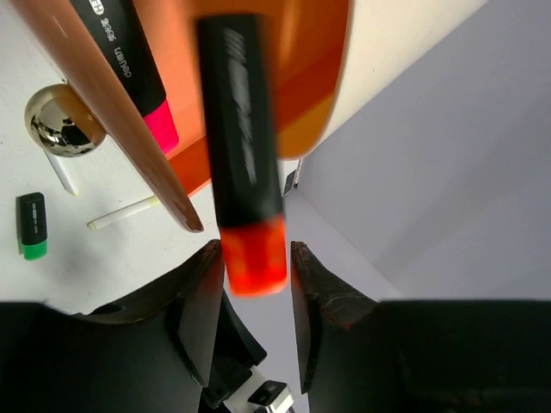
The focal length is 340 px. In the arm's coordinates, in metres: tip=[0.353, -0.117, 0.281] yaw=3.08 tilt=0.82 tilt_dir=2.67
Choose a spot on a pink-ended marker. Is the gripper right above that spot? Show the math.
Pink-ended marker: at (112, 21)
Where the gripper would land: (256, 247)
Error right in the picture ≈ 0.008 m (as if seen from straight overhead; perspective puts the point's pixel left of the landing spot)
Error up in the picture ≈ 0.067 m
Picture right, in the arm's axes = (cos(yaw), sin(yaw)) = (cos(3.08), sin(3.08)) = (-0.998, 0.062)
Picture up, in the arm's axes = (-sin(yaw), cos(yaw)) = (-0.062, -0.998)
Move = error right · picture right + error up · picture up = 0.008 · (-0.998, 0.062) + 0.067 · (-0.062, -0.998) = (-0.012, -0.066) m
New position = tip + move = (0.353, -0.117) + (-0.012, -0.066) = (0.341, -0.183) m
Distance to move = √((-0.012)² + (-0.066)²) = 0.067 m
Lined up (within 0.02 m)? 0.067 ≥ 0.02, so no
